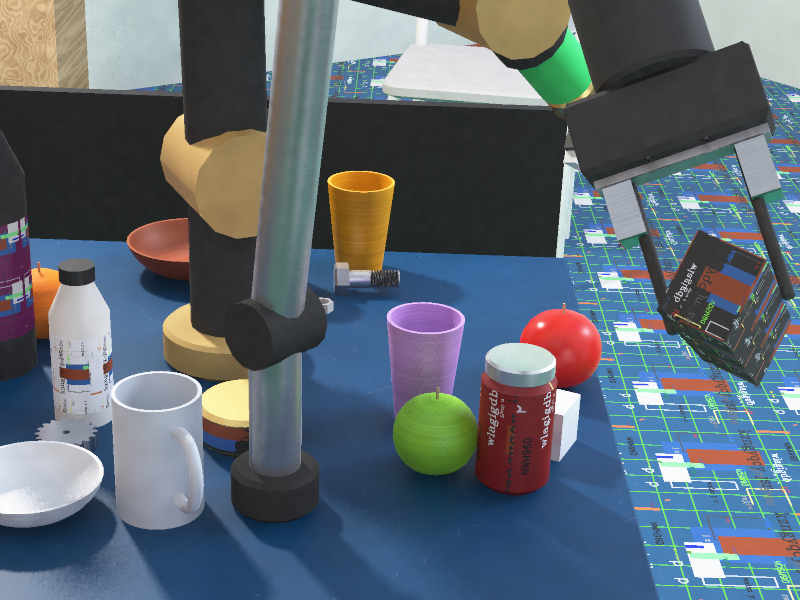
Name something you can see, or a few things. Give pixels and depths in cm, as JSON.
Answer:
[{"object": "bottle", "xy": [80, 346], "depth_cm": 119.1}, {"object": "mug", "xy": [158, 449], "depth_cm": 105.4}]

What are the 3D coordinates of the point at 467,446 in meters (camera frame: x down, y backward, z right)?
(0.119, -1.147, 0.055)

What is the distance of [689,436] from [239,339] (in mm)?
1695

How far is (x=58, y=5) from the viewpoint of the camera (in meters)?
2.923

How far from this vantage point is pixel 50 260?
1.574 metres

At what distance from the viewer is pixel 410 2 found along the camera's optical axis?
4.021 feet

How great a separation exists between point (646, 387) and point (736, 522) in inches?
19.41

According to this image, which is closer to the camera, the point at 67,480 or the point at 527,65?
the point at 67,480

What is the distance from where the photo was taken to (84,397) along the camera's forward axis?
1.210 metres

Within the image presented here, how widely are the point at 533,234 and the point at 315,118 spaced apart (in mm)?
879

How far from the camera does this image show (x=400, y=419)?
115.5 centimetres

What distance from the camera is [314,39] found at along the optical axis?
0.940 metres

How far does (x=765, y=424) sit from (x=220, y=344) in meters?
1.605

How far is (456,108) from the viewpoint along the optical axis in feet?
5.750

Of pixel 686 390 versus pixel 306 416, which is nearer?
pixel 306 416

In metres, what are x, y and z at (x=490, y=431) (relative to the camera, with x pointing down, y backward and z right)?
(0.105, -1.128, 0.072)

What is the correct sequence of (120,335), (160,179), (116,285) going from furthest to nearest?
(160,179), (116,285), (120,335)

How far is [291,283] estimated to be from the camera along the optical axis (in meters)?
1.026
